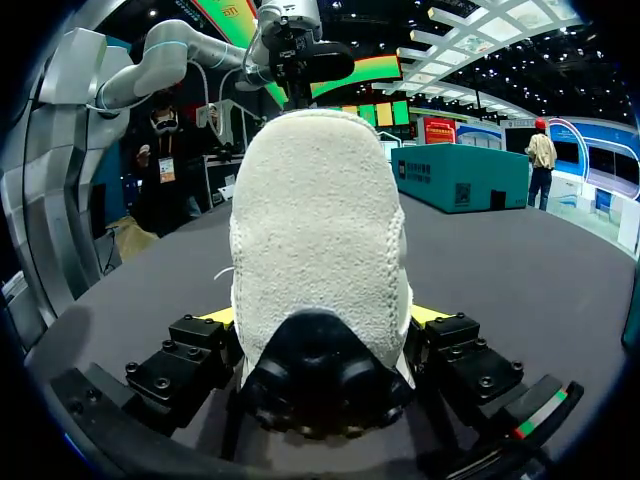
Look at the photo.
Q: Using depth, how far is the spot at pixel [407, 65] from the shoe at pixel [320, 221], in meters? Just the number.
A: 8.292
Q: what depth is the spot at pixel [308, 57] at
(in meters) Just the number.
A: 0.191
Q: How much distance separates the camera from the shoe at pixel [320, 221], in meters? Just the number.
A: 0.068
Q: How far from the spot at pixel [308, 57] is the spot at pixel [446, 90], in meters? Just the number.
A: 8.616
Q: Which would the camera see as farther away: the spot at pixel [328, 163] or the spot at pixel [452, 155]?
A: spot at pixel [452, 155]
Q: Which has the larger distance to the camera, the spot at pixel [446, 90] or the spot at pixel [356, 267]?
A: spot at pixel [446, 90]
